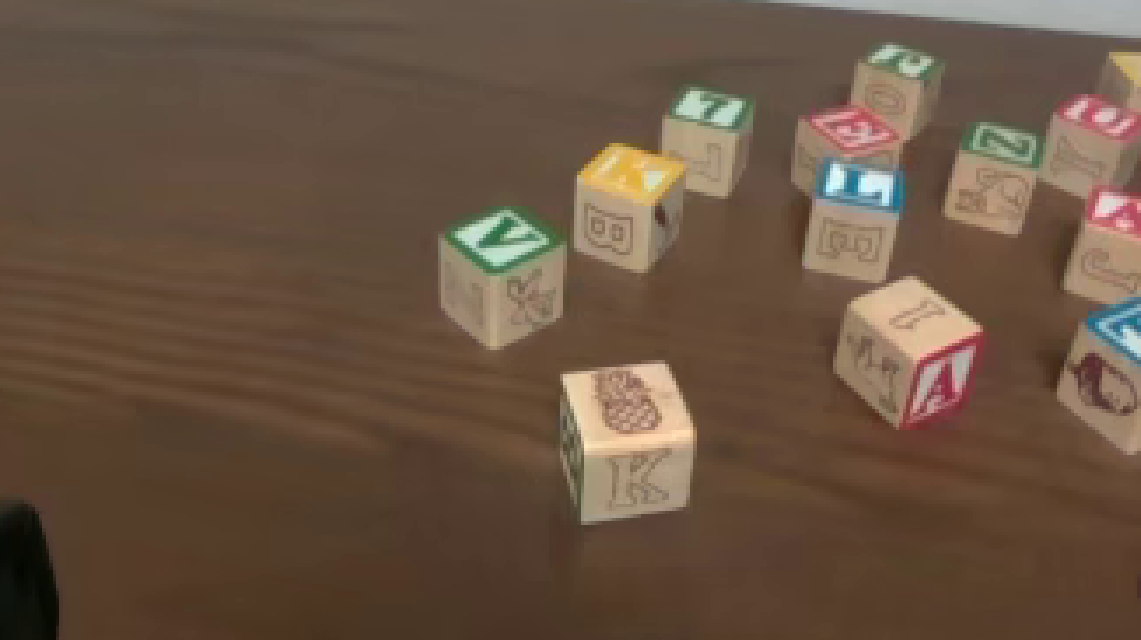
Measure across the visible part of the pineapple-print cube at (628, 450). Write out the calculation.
Physical span ≈ 3.9 cm
Edges: (617, 370), (638, 515)
Span in pixels = √((638 - 617)² + (515 - 370)²) = 147 px
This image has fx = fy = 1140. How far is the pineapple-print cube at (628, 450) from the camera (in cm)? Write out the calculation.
Depth = focal length · physical span / span in pixels = 1140 · 3.9 / 147 = 30.2 cm
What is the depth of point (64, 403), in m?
0.333
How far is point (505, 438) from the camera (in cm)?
33.0
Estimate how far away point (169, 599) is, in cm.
27.8
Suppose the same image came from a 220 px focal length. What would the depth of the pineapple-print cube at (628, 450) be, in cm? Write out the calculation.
Depth = focal length · physical span / span in pixels = 220 · 3.9 / 147 = 5.8 cm
